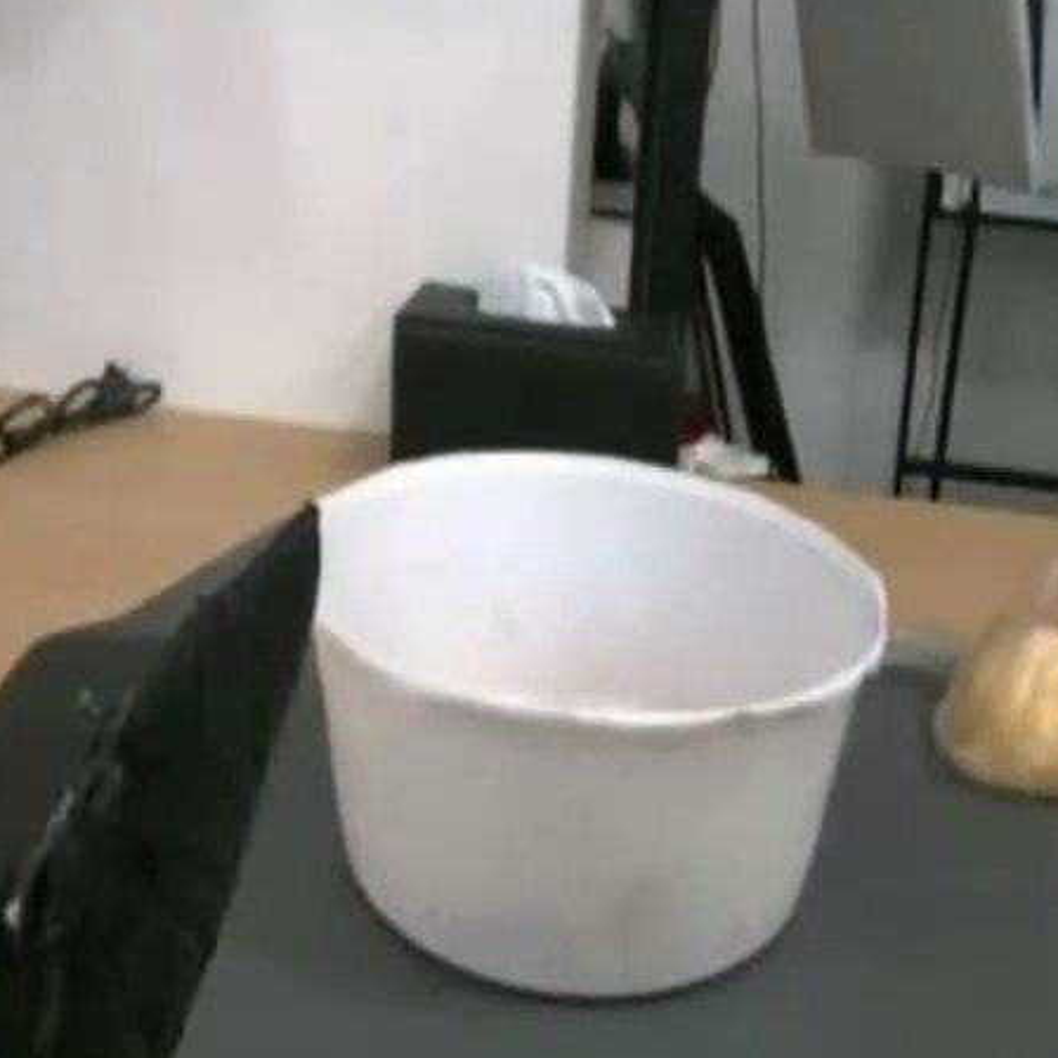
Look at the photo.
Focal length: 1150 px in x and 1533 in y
width of the bowl in scene = 178 millimetres.
range to the bowl = 343 millimetres.
